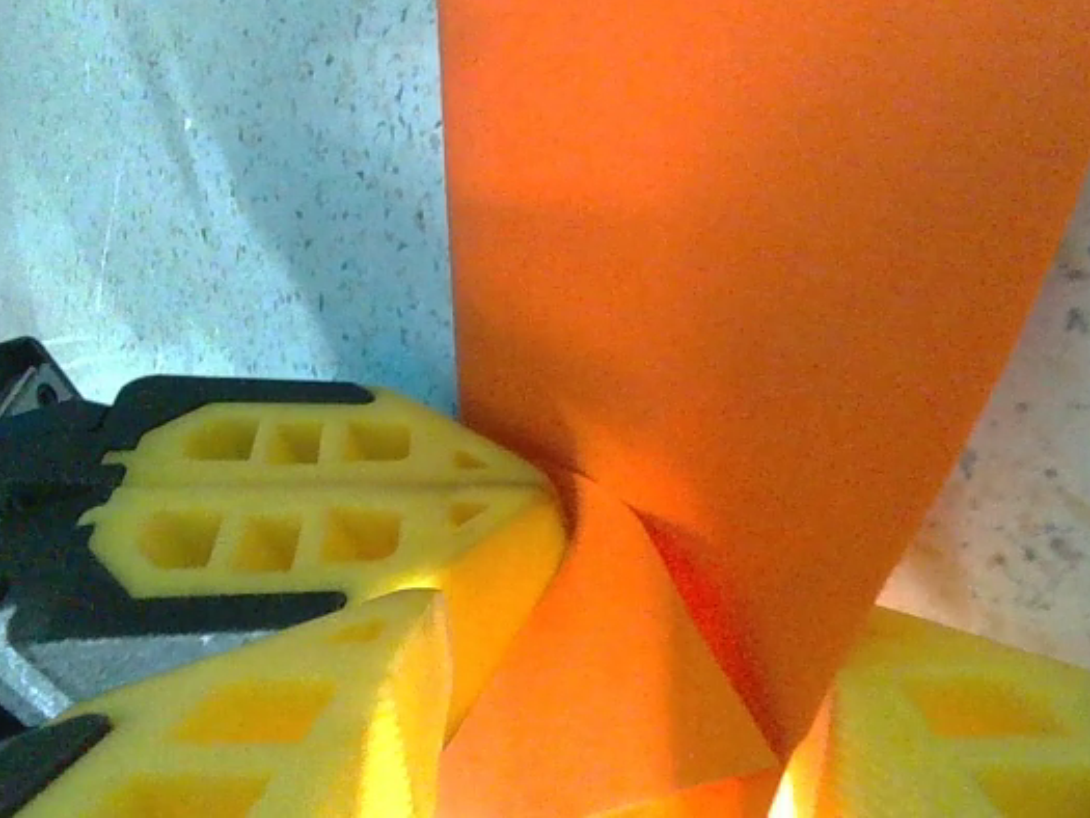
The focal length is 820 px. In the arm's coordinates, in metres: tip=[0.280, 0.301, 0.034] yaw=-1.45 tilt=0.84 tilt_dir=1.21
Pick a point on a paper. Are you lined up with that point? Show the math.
Paper: at (800, 135)
Where the gripper would land if lowered vertically: (726, 572)
Offset right in the image ≈ 0.011 m
Offset up in the image ≈ 0.056 m
Image right, in the arm's axes = (cos(yaw), sin(yaw)) = (cos(-1.45), sin(-1.45)) = (0.121, -0.993)
Image up, in the arm's axes = (-sin(yaw), cos(yaw)) = (0.993, 0.121)
Move = offset right · image right + offset up · image up = 0.011 · (0.121, -0.993) + 0.056 · (0.993, 0.121) = (0.057, -0.004) m
Goal = tip + move = (0.280, 0.301) + (0.057, -0.004) = (0.337, 0.297) m
Distance to move = √(0.057² + (-0.004)²) = 0.057 m
Lined up (within 0.02 m)? 0.057 ≥ 0.02, so no
